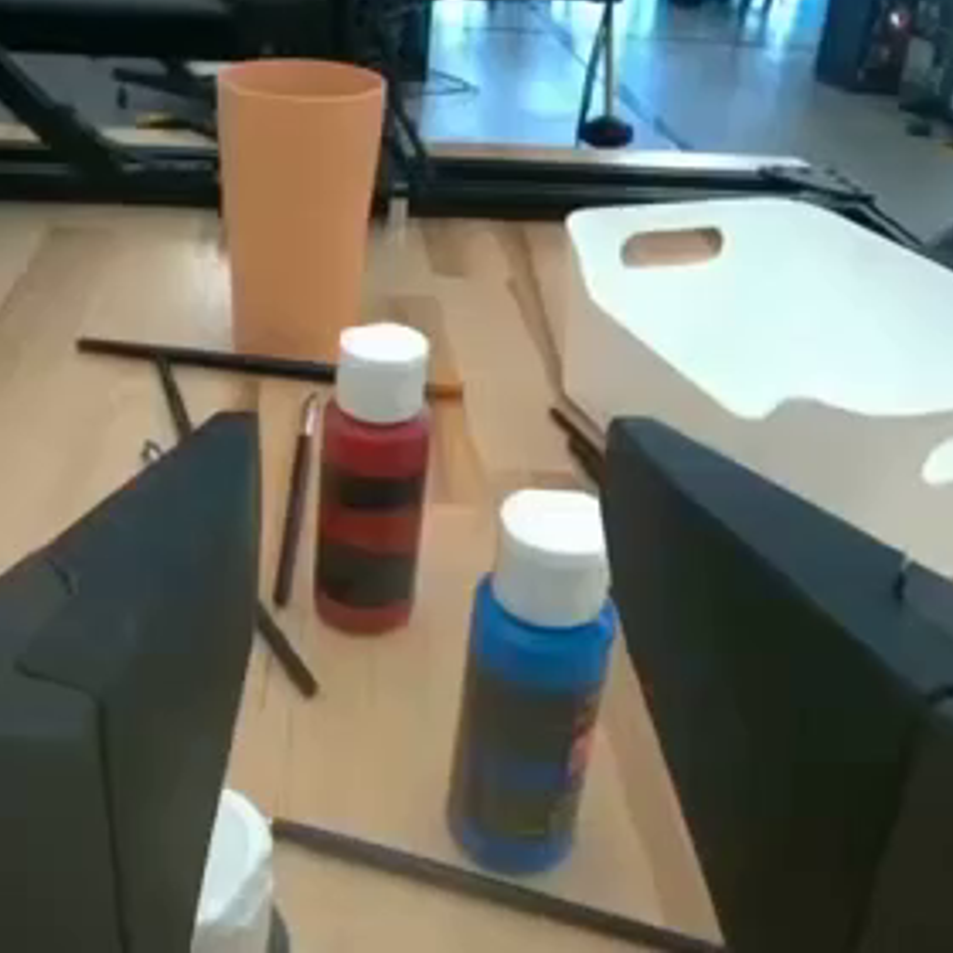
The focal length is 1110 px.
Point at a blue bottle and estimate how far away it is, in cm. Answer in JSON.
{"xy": [532, 682], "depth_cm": 24.9}
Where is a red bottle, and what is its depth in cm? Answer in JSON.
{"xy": [379, 478], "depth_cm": 33.2}
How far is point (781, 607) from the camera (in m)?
0.07
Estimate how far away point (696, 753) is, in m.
0.09
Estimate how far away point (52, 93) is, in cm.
70.3
